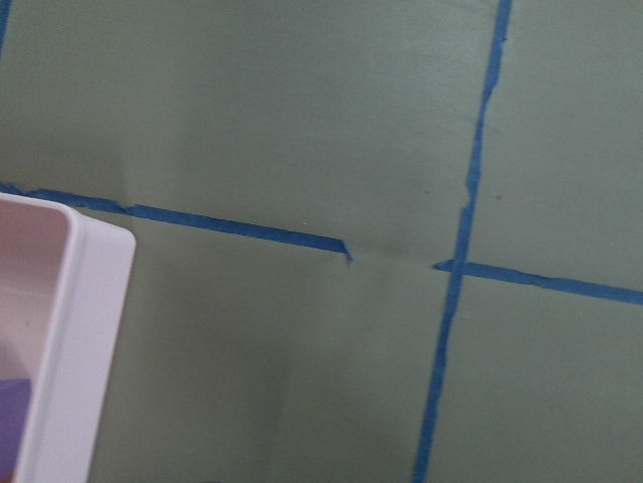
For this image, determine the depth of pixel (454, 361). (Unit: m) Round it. 0.36 meters
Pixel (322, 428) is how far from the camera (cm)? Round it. 36 centimeters
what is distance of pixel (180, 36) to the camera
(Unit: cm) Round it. 37 centimeters
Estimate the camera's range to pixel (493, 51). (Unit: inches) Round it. 14 inches
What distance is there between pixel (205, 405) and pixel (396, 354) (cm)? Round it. 15 centimeters
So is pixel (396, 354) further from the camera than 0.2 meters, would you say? yes
